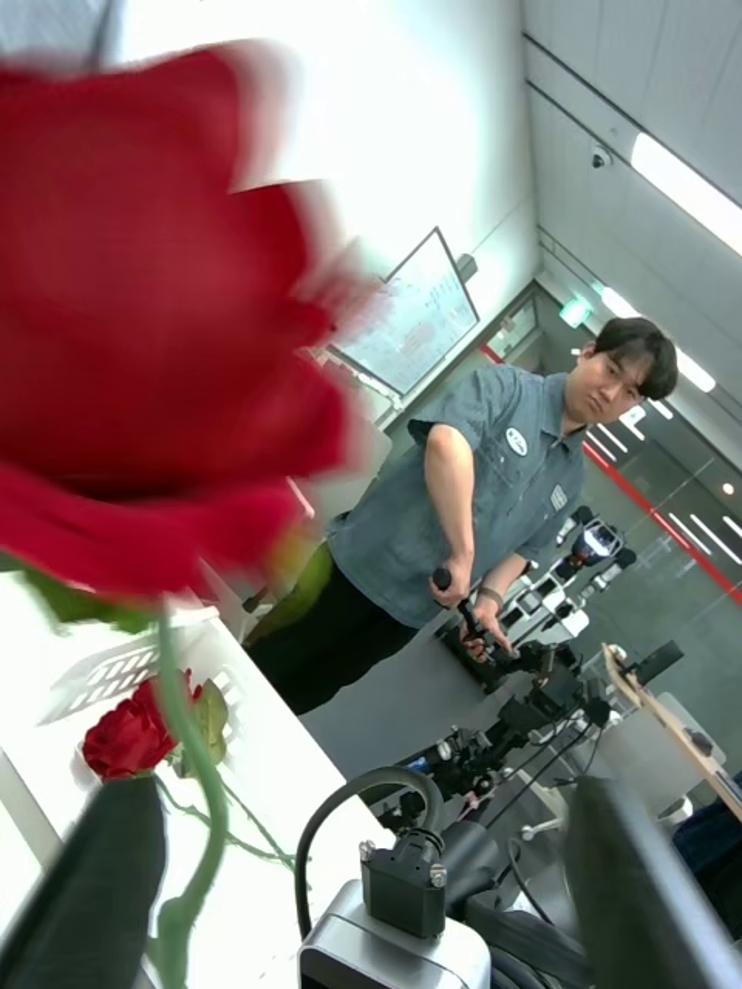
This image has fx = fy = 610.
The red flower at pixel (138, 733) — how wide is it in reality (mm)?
96mm.
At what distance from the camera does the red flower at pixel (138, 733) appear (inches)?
24.6in.
